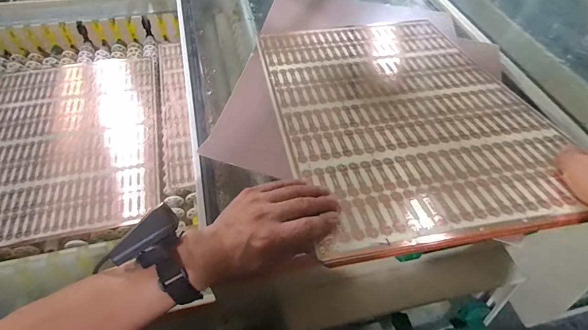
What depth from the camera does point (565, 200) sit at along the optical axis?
0.400 metres

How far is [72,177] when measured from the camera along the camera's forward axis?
2.126 feet

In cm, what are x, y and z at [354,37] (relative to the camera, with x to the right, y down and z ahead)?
(12.4, -26.6, 68.3)

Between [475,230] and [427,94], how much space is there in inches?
10.61

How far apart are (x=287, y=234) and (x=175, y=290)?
132 millimetres

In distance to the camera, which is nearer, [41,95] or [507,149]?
[507,149]

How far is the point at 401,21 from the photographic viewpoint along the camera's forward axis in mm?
745

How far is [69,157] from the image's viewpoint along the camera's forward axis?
67.2 cm

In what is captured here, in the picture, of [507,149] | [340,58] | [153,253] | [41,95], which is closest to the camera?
[153,253]

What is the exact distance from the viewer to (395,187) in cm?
40.8

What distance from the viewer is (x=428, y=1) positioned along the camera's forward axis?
2.687ft

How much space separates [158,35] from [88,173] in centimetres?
52.4

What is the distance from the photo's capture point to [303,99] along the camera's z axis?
0.538m

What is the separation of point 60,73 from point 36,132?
22.0cm

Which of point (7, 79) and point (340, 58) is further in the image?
point (7, 79)

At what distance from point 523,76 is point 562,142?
0.780ft

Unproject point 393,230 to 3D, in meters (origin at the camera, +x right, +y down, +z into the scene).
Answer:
(0.106, 0.071, 0.363)

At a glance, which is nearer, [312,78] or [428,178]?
[428,178]

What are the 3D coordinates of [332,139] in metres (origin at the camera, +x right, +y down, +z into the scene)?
(0.055, -0.037, 0.471)

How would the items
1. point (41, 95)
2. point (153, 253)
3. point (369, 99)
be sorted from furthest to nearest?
point (41, 95) → point (369, 99) → point (153, 253)

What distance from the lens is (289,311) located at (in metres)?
0.540

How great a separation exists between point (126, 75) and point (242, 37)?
0.336 m

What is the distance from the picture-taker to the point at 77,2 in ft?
3.151
